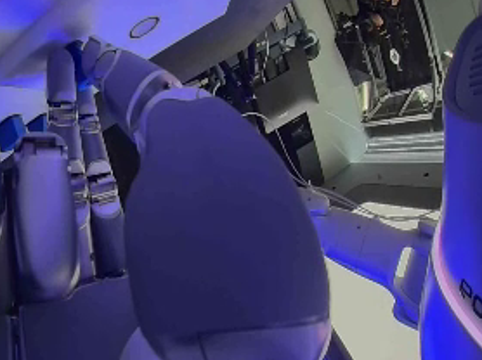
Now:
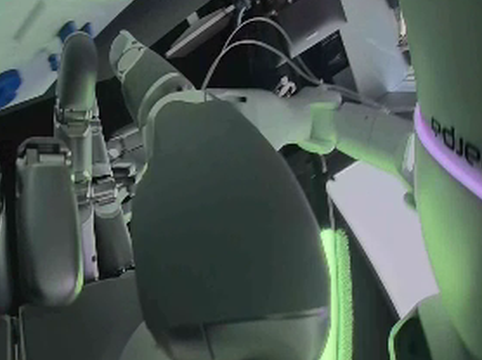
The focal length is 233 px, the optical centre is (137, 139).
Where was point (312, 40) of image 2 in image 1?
[284, 119]
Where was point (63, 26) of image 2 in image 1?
[7, 118]
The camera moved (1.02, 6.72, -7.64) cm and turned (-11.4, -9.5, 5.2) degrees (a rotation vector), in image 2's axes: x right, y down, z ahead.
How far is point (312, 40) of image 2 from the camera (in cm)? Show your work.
Match in image 1: (284, 119)
Lens distortion: too large to triangulate
Depth ≈ 118.0 cm
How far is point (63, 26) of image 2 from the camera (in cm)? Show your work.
Match in image 1: (7, 118)
Lens distortion: too large to triangulate
Depth ≈ 25.5 cm
